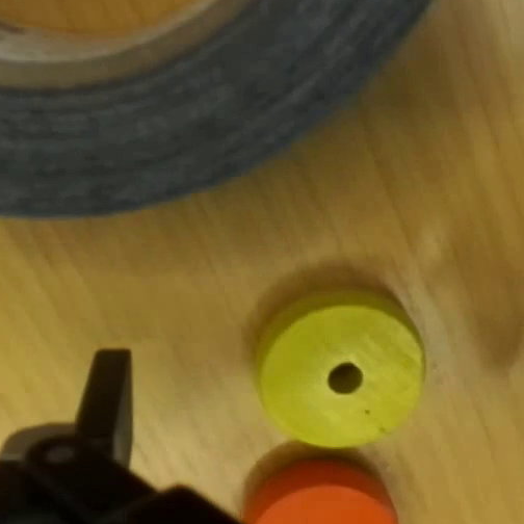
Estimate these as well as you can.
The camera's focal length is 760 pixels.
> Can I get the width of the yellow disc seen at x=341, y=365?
Approximately 3.6 centimeters
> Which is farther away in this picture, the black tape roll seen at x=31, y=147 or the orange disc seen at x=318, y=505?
The orange disc
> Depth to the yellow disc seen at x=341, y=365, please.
Approximately 16.9 centimeters
